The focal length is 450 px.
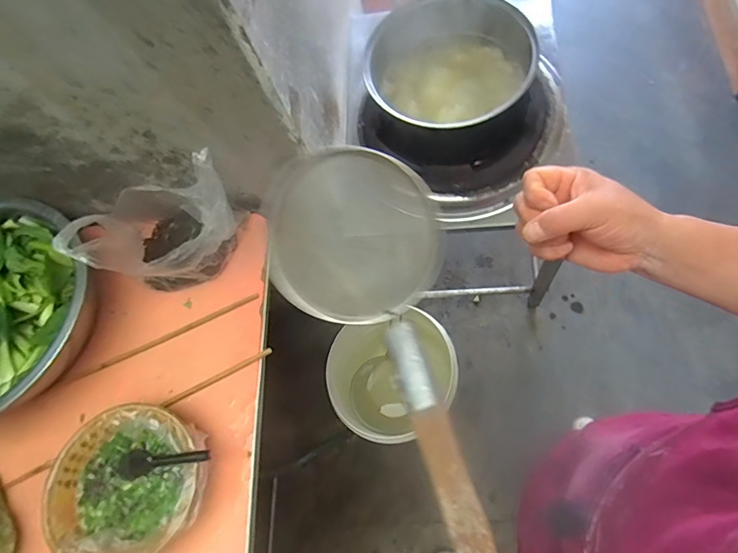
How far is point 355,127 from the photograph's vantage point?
2.947ft

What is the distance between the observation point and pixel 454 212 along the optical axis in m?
0.776

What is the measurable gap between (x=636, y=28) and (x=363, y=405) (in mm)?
1697

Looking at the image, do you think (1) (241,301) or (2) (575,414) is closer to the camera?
(1) (241,301)

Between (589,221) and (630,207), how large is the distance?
0.034m

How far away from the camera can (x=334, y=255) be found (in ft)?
1.787

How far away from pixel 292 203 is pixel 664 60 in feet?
5.475

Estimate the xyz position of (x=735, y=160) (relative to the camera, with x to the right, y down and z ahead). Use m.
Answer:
(1.229, -0.388, 1.362)

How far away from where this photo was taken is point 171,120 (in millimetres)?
599

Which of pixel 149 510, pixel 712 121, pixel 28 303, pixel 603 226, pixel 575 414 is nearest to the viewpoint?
pixel 603 226

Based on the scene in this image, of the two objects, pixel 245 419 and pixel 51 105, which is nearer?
pixel 51 105

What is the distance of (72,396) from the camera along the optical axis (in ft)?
2.443

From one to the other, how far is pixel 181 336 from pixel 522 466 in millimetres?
989

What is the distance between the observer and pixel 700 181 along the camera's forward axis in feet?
4.562

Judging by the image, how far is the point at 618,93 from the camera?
1.523m

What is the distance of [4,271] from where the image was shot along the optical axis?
71.8 cm

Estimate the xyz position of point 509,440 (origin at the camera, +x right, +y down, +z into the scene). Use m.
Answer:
(0.411, 0.469, 1.280)

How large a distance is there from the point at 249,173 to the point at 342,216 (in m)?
0.254

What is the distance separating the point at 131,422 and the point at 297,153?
0.428 m

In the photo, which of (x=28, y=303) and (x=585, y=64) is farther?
(x=585, y=64)

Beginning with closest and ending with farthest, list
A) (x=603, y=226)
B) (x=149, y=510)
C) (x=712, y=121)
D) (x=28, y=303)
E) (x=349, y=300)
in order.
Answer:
1. (x=603, y=226)
2. (x=349, y=300)
3. (x=149, y=510)
4. (x=28, y=303)
5. (x=712, y=121)

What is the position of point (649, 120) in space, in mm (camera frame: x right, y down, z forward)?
(1001, -559, 1479)

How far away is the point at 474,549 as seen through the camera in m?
0.398
